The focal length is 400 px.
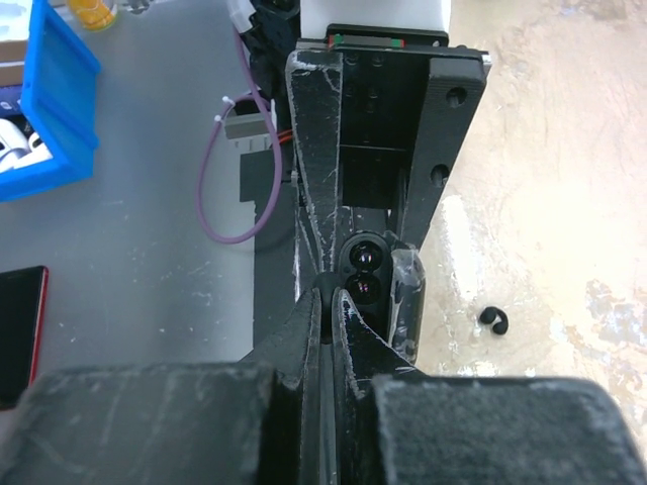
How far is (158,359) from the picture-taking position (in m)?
0.41

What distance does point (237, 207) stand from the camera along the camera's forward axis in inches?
18.04

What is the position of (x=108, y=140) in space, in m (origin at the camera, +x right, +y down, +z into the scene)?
(-0.297, -0.144, 0.526)

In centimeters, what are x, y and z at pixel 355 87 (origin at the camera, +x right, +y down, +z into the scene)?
(1.0, -6.7, 16.4)

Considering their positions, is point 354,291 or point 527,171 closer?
point 354,291

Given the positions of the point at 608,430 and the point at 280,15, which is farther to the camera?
the point at 280,15

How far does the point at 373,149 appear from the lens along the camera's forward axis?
0.19 metres

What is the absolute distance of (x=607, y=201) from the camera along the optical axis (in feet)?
1.31

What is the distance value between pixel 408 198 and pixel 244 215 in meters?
0.31

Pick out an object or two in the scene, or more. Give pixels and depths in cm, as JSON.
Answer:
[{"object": "tiny black curl", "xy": [492, 316], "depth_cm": 36.9}, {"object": "case", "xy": [366, 274], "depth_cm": 17.5}]

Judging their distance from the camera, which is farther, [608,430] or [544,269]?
[544,269]

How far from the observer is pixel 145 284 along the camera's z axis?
1.450ft

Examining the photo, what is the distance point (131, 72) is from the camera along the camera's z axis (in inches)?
22.30

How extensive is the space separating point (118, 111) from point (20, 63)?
0.12m

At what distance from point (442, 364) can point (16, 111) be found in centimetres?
60.5

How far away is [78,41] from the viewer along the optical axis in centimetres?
52.6

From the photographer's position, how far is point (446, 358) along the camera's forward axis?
0.37m

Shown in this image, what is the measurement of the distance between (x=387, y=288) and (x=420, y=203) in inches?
1.55
